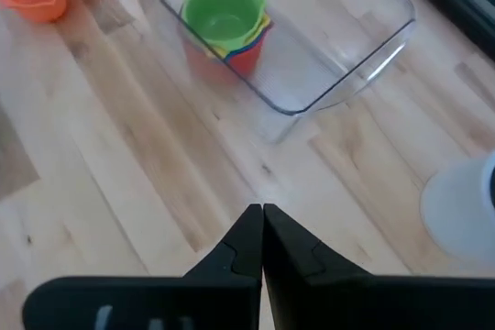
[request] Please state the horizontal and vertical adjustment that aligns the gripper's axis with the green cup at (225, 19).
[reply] 20 millimeters left, then 88 millimeters up
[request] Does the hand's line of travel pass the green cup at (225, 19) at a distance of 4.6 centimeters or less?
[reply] no
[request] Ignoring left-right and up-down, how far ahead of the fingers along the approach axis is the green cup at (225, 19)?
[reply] 217 millimeters
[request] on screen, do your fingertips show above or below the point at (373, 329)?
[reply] above
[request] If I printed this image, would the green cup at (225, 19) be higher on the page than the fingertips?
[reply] yes
